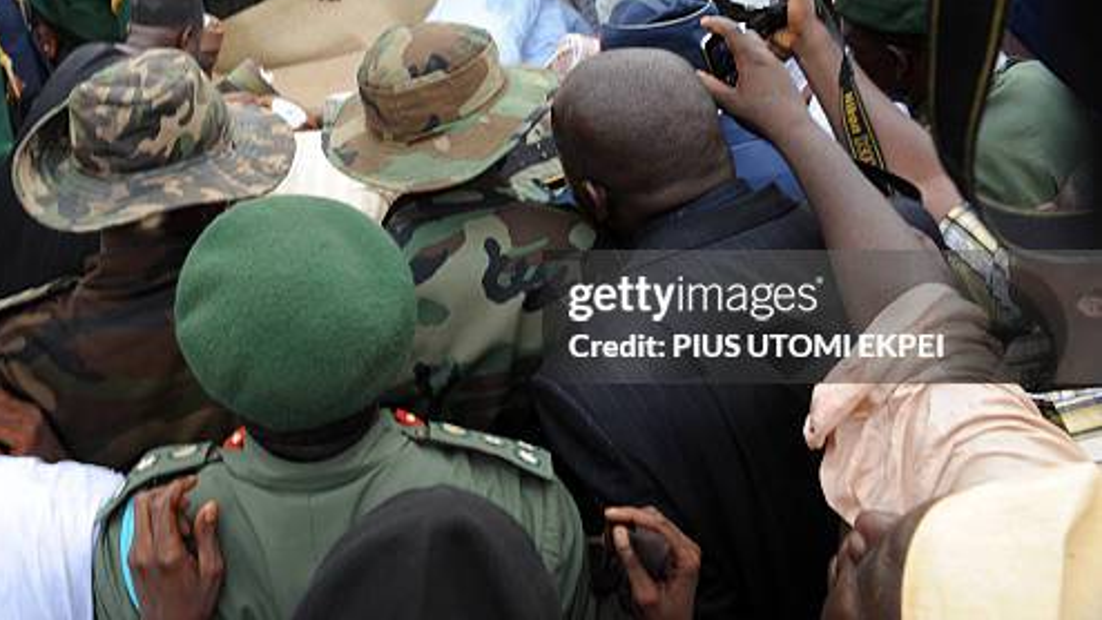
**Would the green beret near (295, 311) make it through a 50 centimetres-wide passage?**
yep

